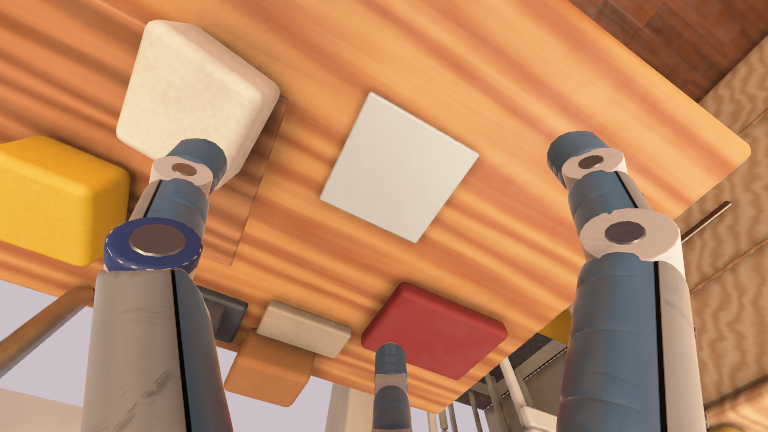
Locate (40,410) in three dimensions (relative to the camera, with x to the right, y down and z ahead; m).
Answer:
(-2.392, 1.354, 2.008)

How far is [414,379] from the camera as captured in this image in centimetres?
51.2

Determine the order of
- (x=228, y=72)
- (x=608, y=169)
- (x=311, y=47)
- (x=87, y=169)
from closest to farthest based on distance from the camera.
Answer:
(x=608, y=169), (x=228, y=72), (x=311, y=47), (x=87, y=169)

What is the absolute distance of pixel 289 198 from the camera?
13.24 inches

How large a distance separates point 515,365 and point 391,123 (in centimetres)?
197.5

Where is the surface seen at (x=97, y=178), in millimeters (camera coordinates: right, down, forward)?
(-281, -37, 283)

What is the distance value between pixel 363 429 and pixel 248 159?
140.2 centimetres

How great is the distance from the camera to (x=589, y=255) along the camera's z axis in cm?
6.7

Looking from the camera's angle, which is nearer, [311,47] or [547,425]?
[311,47]

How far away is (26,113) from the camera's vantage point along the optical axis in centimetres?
28.9

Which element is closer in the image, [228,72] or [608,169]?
[608,169]

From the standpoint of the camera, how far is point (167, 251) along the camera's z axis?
0.065 m

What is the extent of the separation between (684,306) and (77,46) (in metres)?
0.425

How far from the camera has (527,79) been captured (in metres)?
0.272

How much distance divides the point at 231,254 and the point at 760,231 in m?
1.243

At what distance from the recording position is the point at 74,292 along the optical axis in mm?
388

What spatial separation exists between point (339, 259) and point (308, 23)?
0.851 ft

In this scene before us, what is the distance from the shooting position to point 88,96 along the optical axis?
0.919 feet

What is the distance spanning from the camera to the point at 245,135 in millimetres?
245

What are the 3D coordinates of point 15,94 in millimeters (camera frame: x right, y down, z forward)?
(-358, -118, 280)

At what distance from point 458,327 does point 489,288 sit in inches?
2.73

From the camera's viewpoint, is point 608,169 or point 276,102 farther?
point 276,102

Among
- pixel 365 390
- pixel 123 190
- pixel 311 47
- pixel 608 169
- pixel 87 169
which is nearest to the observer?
pixel 608 169
